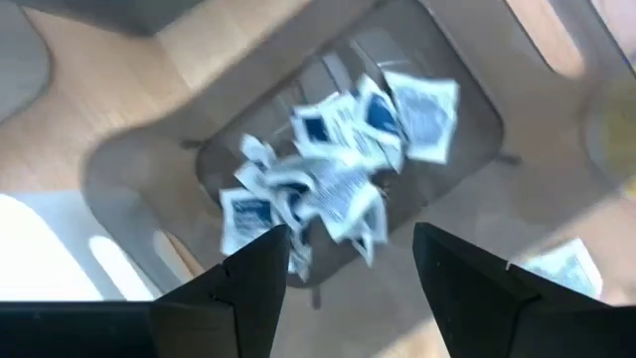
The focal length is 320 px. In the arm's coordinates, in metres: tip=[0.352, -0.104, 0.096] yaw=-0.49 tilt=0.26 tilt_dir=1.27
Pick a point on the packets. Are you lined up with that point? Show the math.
Packets: pixel (338, 168)
Spot straight below the gripper: (343, 200)
Offset right in the picture ≈ -0.003 m
Offset up in the picture ≈ 0.018 m
Picture right, in the arm's axes = (cos(yaw), sin(yaw)) = (cos(-0.49), sin(-0.49)) = (0.882, -0.471)
Picture up, in the arm's axes = (-sin(yaw), cos(yaw)) = (0.471, 0.882)
Move = offset right × picture right + offset up × picture up = -0.003 × (0.882, -0.471) + 0.018 × (0.471, 0.882) = (0.006, 0.017) m
Target = tip + move = (0.352, -0.104) + (0.006, 0.017) = (0.358, -0.087) m
Distance to move = √(0.006² + 0.017²) = 0.018 m
Lined up (within 0.02 m)? 0.018 < 0.02, so yes
